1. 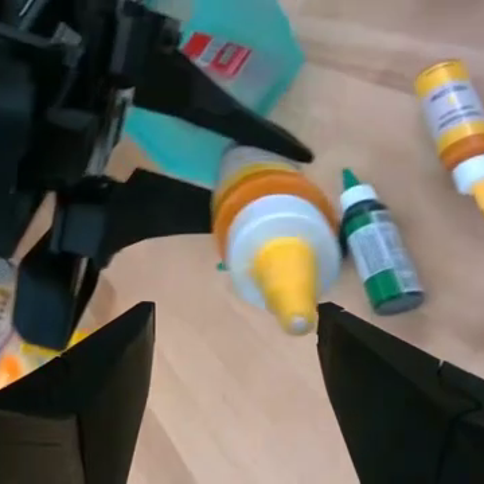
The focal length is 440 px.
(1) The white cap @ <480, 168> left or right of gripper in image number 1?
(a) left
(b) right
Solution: b
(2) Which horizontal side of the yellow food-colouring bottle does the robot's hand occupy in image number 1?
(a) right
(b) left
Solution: b
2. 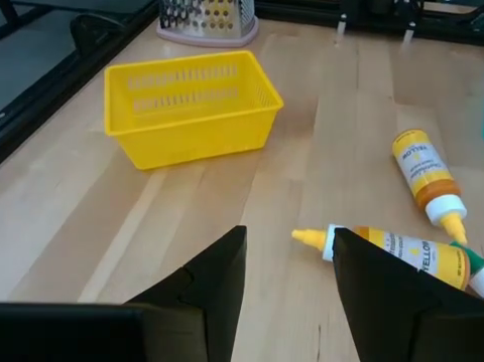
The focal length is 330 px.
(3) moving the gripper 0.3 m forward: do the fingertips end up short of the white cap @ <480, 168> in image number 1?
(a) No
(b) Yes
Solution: a
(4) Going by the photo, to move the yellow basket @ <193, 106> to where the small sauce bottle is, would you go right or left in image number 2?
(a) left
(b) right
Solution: b
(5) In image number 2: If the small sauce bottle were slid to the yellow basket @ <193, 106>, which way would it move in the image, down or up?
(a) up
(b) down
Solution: a
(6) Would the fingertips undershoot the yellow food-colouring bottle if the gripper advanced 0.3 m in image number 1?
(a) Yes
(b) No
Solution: b
